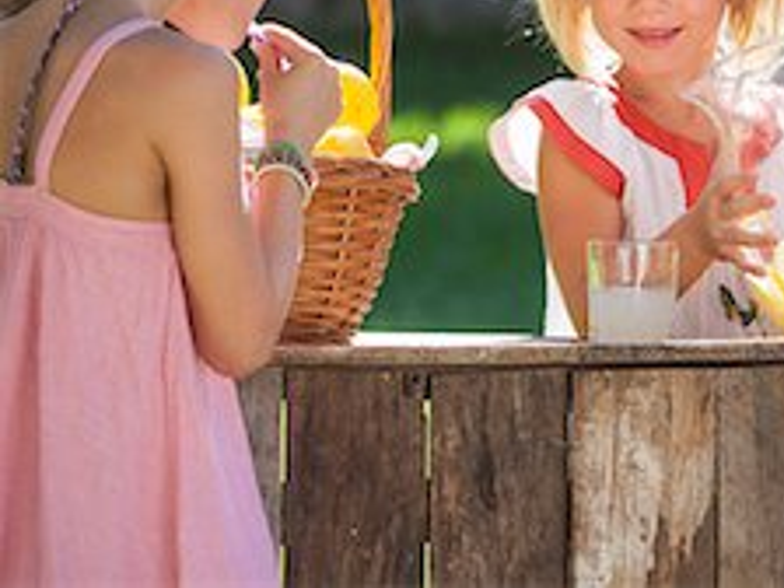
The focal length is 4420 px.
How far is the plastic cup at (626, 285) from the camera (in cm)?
388.3
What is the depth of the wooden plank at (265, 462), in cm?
382.8
